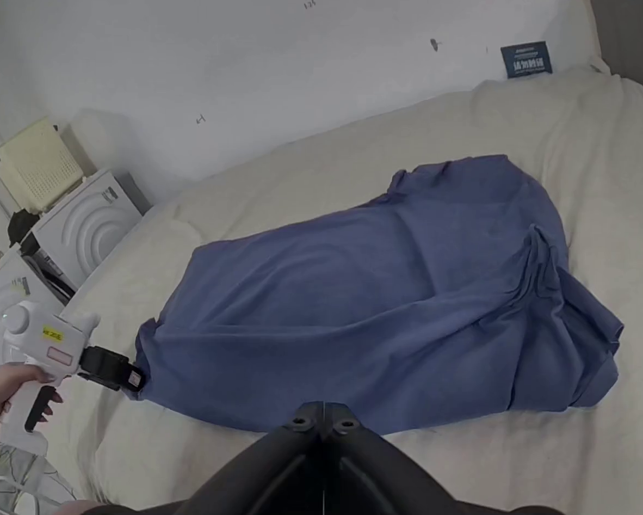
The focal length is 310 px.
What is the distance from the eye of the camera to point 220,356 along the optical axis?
362 millimetres

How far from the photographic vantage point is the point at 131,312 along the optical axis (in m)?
0.588

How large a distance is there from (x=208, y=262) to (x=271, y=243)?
0.481ft

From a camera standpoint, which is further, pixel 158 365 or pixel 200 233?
pixel 200 233

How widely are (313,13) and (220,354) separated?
1088 mm

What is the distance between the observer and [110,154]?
1.451 meters

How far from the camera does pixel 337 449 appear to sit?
0.078 metres

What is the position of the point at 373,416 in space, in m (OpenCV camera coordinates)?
(0.044, 0.133, 0.235)

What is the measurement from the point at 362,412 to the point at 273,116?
1165mm

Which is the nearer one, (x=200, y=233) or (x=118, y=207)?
(x=200, y=233)

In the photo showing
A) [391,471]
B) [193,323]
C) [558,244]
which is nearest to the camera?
[391,471]

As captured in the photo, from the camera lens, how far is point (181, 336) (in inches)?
16.07

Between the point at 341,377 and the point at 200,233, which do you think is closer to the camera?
the point at 341,377

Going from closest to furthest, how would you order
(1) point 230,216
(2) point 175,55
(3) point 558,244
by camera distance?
1. (3) point 558,244
2. (1) point 230,216
3. (2) point 175,55

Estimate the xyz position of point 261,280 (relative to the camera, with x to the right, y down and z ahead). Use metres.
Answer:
(-0.089, 0.034, 0.456)

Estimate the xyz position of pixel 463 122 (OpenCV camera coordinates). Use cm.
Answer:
(32.7, -31.5, 62.5)

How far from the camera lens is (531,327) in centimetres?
22.3

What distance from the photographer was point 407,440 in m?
0.208

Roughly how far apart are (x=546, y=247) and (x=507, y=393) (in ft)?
0.513

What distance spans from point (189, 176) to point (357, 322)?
55.21 inches

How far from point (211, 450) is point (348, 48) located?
1153mm

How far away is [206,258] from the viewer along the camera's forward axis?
59.5cm

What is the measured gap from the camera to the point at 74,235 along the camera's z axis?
1.124 metres
